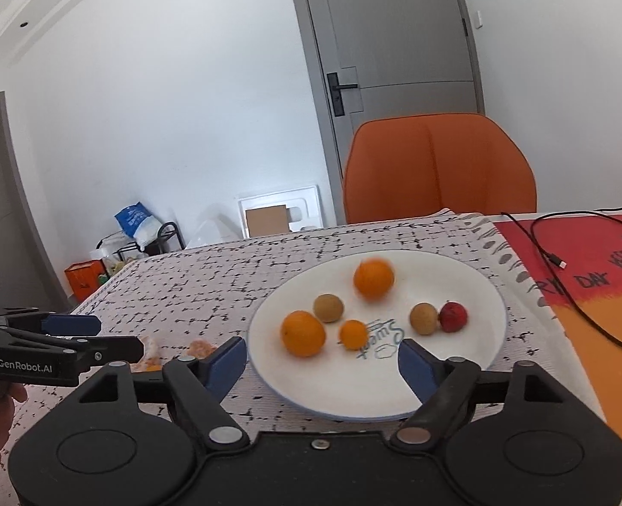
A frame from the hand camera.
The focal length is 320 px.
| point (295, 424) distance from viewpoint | 20.0 centimetres. |
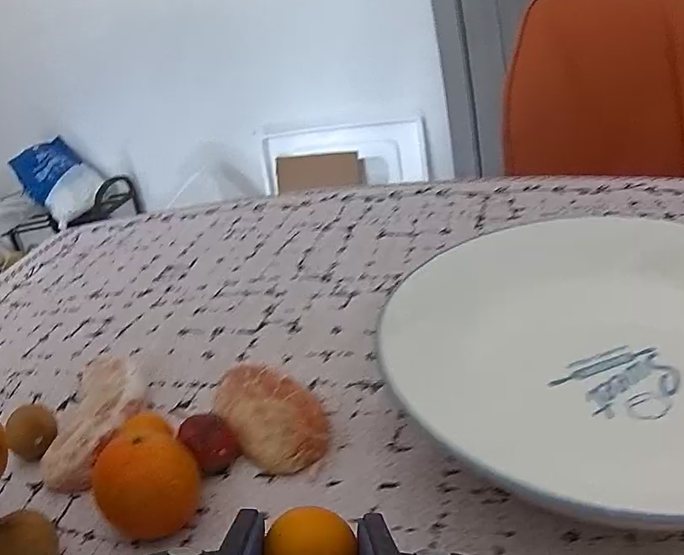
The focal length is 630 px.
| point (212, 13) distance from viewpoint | 168.4 centimetres. |
